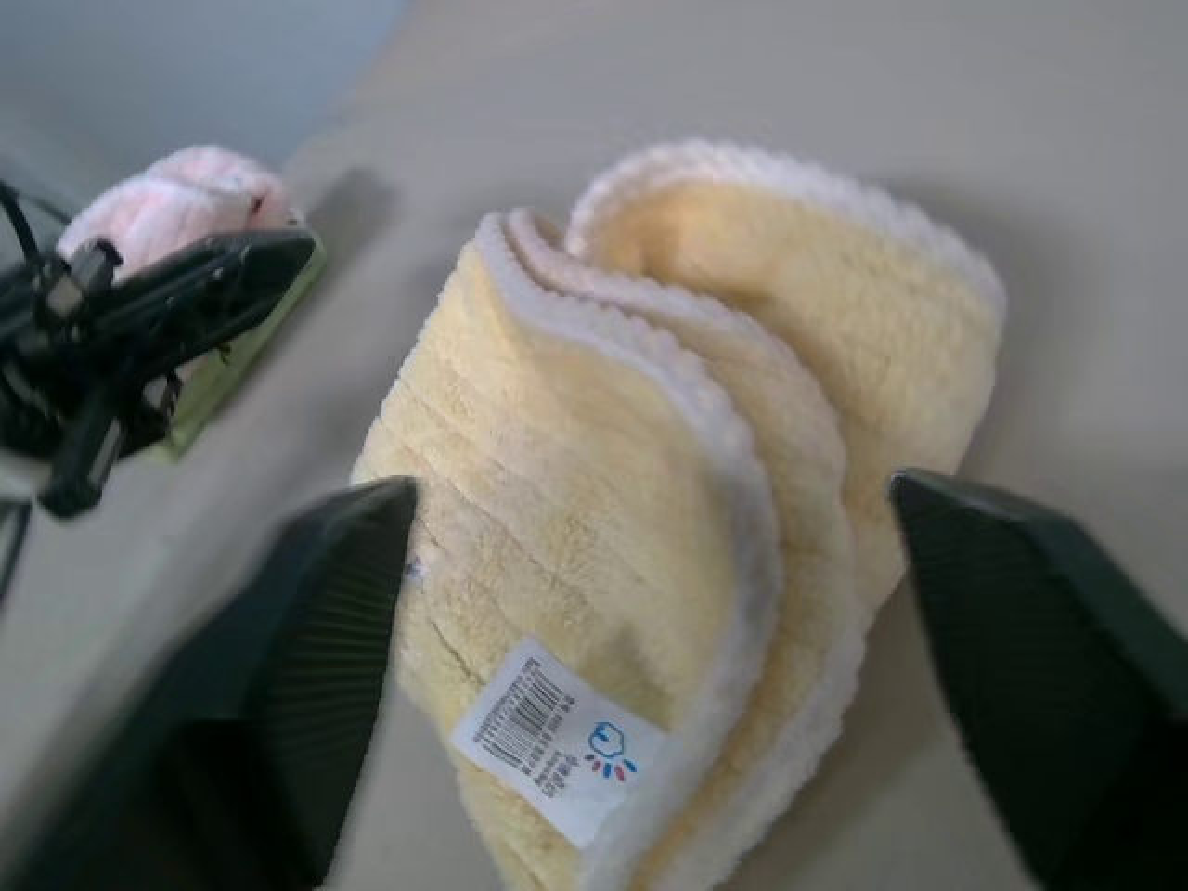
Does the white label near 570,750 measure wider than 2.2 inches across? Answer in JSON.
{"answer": false}
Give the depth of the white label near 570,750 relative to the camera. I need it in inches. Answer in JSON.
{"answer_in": 5.1}
